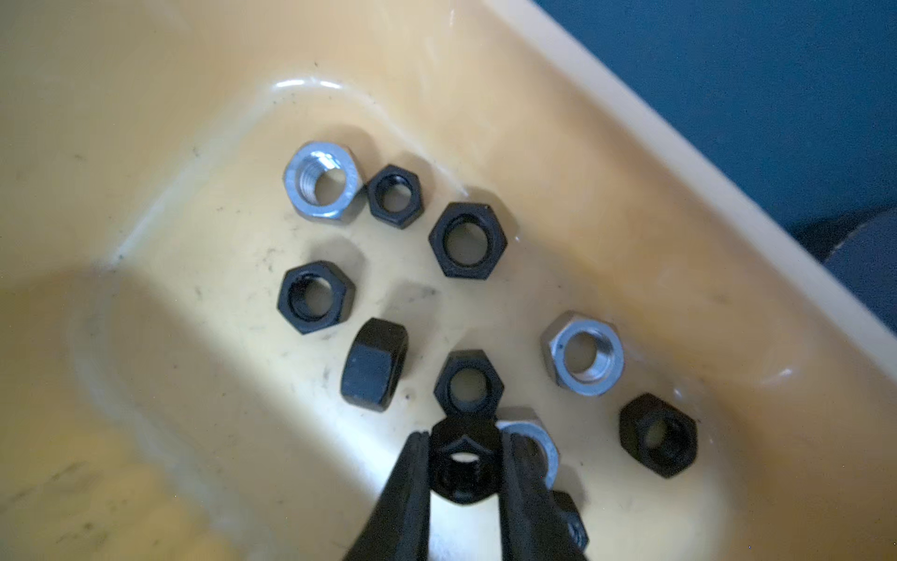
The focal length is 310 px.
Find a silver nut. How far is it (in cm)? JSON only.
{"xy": [590, 382], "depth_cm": 10.2}
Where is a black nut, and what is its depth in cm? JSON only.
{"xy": [658, 433], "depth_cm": 10.7}
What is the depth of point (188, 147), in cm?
10.6
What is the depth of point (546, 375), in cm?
11.4
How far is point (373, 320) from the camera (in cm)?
10.0
